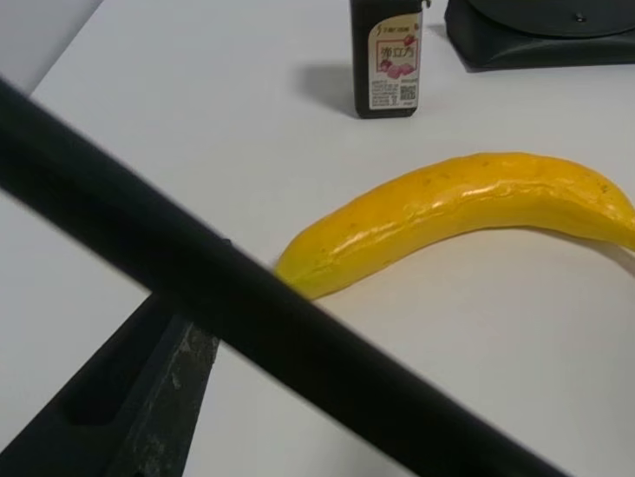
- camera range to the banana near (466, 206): 270 millimeters
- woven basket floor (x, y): woven basket floor not found
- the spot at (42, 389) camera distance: 253 millimeters
